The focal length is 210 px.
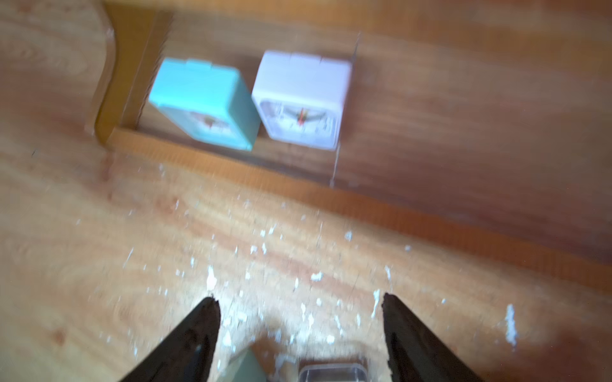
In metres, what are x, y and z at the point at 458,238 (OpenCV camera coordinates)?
(0.119, 0.037, 0.160)

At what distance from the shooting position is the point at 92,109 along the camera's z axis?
201 mm

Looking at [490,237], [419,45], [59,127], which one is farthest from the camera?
[59,127]

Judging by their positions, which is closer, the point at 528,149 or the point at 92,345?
the point at 528,149

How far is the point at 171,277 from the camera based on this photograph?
0.213 meters

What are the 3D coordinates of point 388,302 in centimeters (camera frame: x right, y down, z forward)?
(3.9, 4.8, 9.4)

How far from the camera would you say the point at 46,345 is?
0.222 metres

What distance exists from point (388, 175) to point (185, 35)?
0.267 m

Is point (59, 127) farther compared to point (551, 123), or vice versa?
point (59, 127)

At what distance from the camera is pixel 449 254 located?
183 millimetres

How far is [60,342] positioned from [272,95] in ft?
1.045

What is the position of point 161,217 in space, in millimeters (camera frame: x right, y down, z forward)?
(-144, 30, 223)

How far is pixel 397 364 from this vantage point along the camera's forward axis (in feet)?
0.273

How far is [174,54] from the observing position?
0.245 m

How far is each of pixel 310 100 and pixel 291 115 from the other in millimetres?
25

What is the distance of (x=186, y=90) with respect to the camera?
144 millimetres

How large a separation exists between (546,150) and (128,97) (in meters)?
0.394

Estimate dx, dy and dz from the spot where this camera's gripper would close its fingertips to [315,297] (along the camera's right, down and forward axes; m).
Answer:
(0.014, 0.043, 0.097)

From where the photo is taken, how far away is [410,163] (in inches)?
7.67

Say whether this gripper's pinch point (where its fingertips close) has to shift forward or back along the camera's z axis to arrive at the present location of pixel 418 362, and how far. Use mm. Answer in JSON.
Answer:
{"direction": "back", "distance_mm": 26}

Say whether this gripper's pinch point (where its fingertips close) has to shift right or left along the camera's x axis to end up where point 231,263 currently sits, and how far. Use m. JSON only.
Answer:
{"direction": "left", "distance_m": 0.066}

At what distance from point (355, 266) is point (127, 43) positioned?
0.974ft

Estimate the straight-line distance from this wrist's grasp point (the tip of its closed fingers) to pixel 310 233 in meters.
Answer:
0.106

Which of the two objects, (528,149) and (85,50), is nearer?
(528,149)

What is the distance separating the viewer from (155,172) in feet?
0.757

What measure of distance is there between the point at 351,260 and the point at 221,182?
0.475 ft

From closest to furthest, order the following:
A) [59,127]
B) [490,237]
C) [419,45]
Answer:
1. [490,237]
2. [419,45]
3. [59,127]
